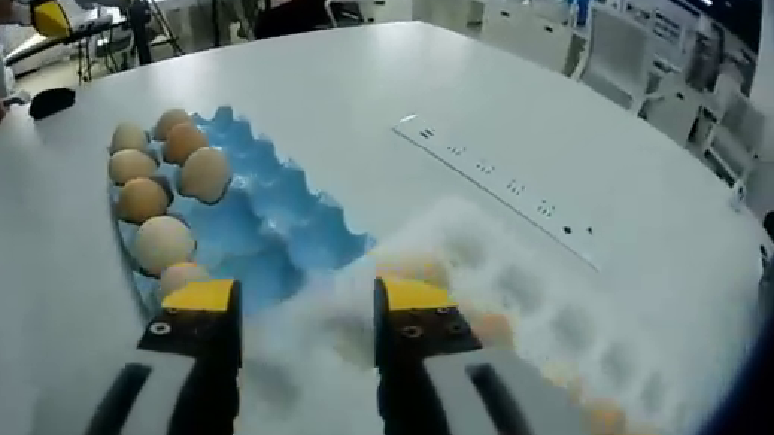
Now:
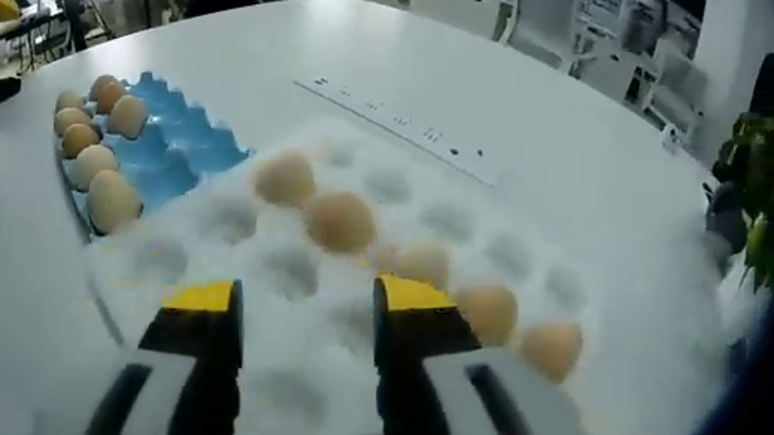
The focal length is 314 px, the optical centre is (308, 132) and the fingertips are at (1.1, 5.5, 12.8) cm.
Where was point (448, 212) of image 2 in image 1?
[566, 312]
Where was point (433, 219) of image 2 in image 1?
[556, 325]
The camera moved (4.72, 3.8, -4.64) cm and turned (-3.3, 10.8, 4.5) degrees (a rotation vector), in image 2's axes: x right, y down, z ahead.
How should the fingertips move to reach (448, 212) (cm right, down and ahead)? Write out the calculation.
In image 1: (566, 312)
Lens distortion: too large to triangulate
Depth ≈ 19.7 cm
Right of the camera ≈ 9.6 cm
Down from the camera ≈ 5.5 cm
From the fingertips = (right, down, depth) − fingertips = (9.6, 5.5, 19.7) − (1.1, 5.5, 12.8) = (8.5, 0.0, 6.9) cm
Between the fingers? no
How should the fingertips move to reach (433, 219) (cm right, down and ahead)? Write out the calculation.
In image 1: (556, 325)
Lens distortion: too large to triangulate
Depth ≈ 19.2 cm
Right of the camera ≈ 8.3 cm
Down from the camera ≈ 5.8 cm
From the fingertips = (right, down, depth) − fingertips = (8.3, 5.8, 19.2) − (1.1, 5.5, 12.8) = (7.2, 0.3, 6.4) cm
Between the fingers? no
